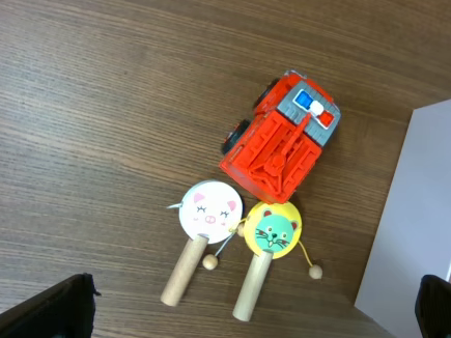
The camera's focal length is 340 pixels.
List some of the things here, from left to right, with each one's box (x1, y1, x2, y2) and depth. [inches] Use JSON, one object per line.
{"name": "wooden rattle drum", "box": [161, 180, 243, 306], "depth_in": 10.2}
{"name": "brown round object", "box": [202, 254, 219, 271], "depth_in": 10.5}
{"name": "red toy truck", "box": [220, 71, 340, 203], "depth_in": 8.5}
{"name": "wooden rattle drum", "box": [233, 202, 302, 321], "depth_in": 10.6}
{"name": "brown round object", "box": [309, 264, 322, 280], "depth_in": 11.2}

